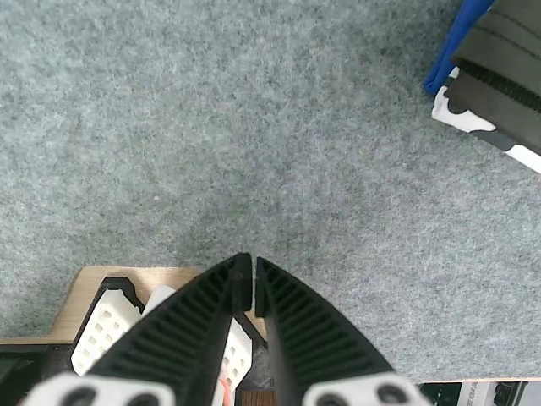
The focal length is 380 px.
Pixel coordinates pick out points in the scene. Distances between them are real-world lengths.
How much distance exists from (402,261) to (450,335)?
0.067 m

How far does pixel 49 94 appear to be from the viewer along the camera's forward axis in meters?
0.192

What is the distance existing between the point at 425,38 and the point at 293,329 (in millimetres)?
155

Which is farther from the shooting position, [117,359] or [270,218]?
[270,218]

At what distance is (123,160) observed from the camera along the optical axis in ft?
0.670

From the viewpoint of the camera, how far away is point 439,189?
0.212 meters

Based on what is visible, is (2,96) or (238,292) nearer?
(238,292)

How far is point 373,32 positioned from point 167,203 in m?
0.138

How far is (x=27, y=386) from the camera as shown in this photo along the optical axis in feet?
0.830

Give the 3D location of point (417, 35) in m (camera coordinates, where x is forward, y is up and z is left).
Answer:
(0.183, 0.080, -0.066)

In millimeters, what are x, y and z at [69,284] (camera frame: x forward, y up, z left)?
(234, -50, 128)

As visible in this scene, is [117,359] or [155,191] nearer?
[117,359]

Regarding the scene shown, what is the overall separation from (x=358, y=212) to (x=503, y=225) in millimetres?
84

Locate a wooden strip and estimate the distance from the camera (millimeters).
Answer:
[93, 293], 238 millimeters

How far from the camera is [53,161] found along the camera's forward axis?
20.4 centimetres

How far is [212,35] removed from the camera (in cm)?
18.2

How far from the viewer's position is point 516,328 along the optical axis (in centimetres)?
24.9

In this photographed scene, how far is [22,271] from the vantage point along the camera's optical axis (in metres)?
0.230
